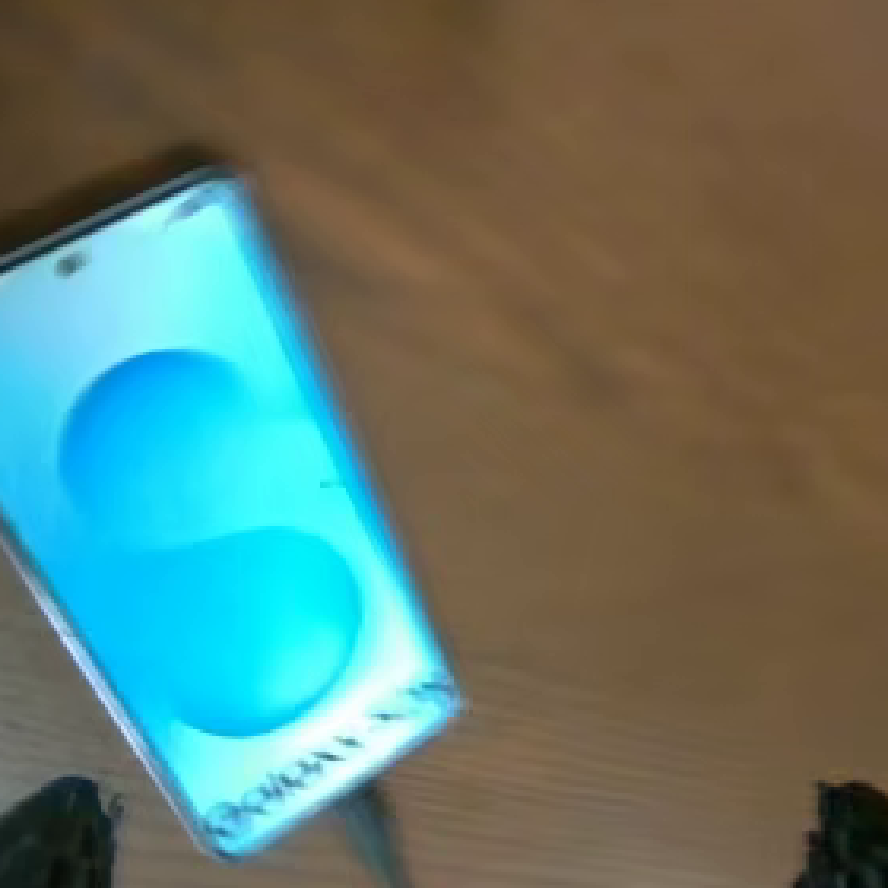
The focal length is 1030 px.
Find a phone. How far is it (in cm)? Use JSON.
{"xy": [112, 378], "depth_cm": 19.8}
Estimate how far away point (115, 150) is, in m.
0.195
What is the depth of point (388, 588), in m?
0.244
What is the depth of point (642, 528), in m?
0.296
